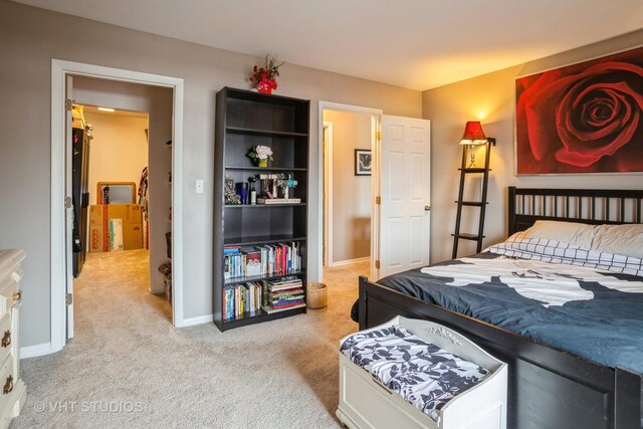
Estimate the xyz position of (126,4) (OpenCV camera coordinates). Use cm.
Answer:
(-130, -140, 243)

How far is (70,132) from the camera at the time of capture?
285cm

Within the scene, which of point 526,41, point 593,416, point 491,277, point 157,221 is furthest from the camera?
point 157,221

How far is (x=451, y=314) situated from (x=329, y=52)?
2534 millimetres

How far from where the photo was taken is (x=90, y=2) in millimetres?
2408

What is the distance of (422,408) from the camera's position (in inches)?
52.6

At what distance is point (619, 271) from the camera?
2.39m

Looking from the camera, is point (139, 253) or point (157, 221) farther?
point (139, 253)

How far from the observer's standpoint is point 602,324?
1447 millimetres

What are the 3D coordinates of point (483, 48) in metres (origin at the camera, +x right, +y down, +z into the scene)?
(1.42, -1.45, 3.20)

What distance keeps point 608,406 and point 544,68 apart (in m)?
3.21

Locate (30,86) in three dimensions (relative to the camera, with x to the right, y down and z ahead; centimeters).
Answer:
(-198, -87, 249)

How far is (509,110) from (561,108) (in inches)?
19.8

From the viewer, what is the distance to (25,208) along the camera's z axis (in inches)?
99.0

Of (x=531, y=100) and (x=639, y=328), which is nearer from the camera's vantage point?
(x=639, y=328)

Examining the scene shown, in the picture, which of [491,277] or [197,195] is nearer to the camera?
[491,277]

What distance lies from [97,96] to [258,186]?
1.78 metres

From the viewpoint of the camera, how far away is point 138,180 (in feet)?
23.5

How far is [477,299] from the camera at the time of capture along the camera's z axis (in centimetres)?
176

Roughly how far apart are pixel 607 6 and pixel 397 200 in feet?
7.90

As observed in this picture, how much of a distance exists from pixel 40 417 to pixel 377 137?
365cm

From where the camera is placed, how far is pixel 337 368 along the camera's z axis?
2.40 m

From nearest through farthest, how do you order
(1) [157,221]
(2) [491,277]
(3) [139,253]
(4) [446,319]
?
(4) [446,319] < (2) [491,277] < (1) [157,221] < (3) [139,253]
